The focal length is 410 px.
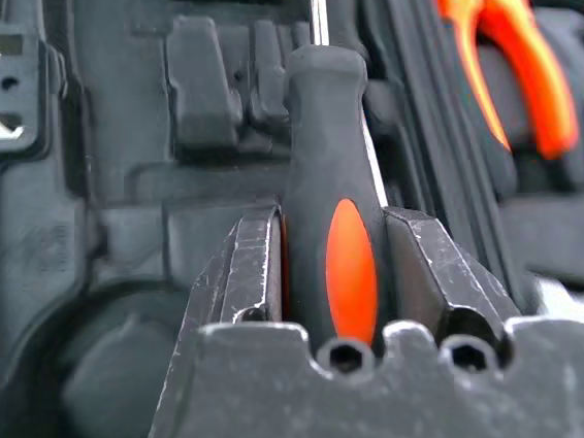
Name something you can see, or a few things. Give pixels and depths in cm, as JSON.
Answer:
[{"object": "black-and-orange screwdriver", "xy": [331, 158], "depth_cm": 8.5}]

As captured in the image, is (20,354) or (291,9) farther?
(291,9)

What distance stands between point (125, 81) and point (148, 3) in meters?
0.039

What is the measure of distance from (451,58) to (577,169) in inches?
2.72

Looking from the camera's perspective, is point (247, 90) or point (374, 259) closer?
point (374, 259)

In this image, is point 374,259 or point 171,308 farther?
point 171,308

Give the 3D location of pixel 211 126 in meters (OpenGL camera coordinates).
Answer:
(-0.027, 0.032, -0.139)

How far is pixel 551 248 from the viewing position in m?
0.150

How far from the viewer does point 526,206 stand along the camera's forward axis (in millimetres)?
154

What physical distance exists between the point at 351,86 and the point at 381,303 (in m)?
0.051

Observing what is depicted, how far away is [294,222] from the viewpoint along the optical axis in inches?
3.46

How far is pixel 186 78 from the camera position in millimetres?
140

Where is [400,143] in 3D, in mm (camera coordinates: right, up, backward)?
(42, 29, -153)

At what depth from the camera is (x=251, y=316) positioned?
6.1cm

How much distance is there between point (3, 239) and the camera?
11.3 cm

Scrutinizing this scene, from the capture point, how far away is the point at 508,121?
0.170 m

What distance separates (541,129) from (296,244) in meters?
0.140

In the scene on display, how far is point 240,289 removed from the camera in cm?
6.4
